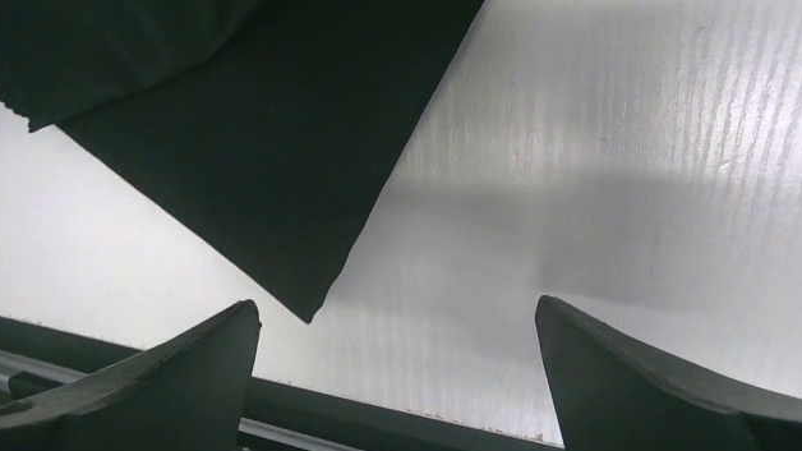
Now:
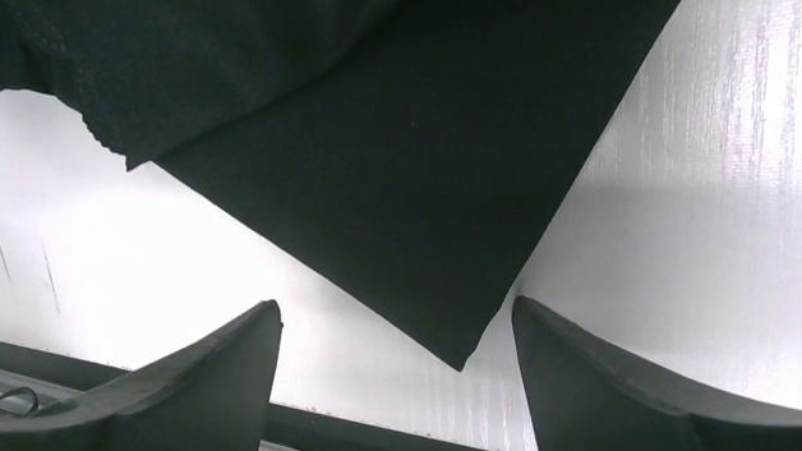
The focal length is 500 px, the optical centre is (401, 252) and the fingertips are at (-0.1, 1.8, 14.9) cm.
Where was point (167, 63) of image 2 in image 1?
[68, 38]
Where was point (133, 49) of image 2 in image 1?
[34, 21]
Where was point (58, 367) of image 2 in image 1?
out of view
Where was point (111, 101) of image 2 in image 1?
[15, 67]
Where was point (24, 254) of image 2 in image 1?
out of view
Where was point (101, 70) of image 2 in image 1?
[5, 38]
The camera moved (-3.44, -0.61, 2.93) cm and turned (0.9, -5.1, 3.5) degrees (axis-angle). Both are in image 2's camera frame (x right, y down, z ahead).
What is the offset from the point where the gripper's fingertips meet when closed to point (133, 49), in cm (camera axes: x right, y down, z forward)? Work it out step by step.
In image 1: (34, 21)
Lens distortion: small
Corrected for the turn = (34, 21) rotated by (-0.9, 5.1, -3.5) degrees = (89, 64)
Parallax in x = 89 - 133 = -44 px
Pixels from centre = 89 - 401 = -312 px
Depth = (focal length * move right - pixels from centre * move ahead) / parallax = (500 * (-3.44) - (-312) * 2.93) / (-44) = (-1720 - (-914.16)) / (-44) = -805.84 / (-44) = 18.3 cm
Right of the camera = (x - centre x) * depth / focal length = (133 - 401) * 18.3 / 500 = -9.8 cm
Down from the camera = (y - centre y) * depth / focal length = (49 - 252) * 18.3 / 500 = -7.4 cm
From the fingertips = (right, down, depth) - fingertips = (-9.8, -7.4, 18.3) - (-0.1, 1.8, 14.9) = (-9.7, -9.2, 3.4) cm
Between the fingers? no
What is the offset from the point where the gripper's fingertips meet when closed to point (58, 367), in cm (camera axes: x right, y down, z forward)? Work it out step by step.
In image 1: out of view, so can't triangulate
Estimated depth ~ 28.5 cm
Right of the camera ~ -19.8 cm
Down from the camera ~ 6.7 cm
From the fingertips = (right, down, depth) - fingertips = (-19.8, 6.7, 28.5) - (-0.1, 1.8, 14.9) = (-19.7, 4.9, 13.6) cm
Between the fingers? no
